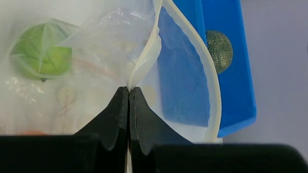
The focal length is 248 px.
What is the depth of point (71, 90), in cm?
37.0
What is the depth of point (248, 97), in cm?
66.6
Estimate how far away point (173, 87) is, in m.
0.524
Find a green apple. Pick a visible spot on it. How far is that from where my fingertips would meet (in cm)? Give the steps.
Where the fingertips would meet: at (129, 93), depth ≈ 14.9 cm
Green apple: at (41, 52), depth ≈ 28.3 cm
Forward = object depth − fingertip depth = 28.3 − 14.9 = 13.4 cm
Right of the fingertips ≈ -10.0 cm
Down from the fingertips ≈ -3.0 cm
Distance = √(forward² + right² + down²) = √(13.4² + (-10.0)² + (-3.0)²) = 17.0 cm
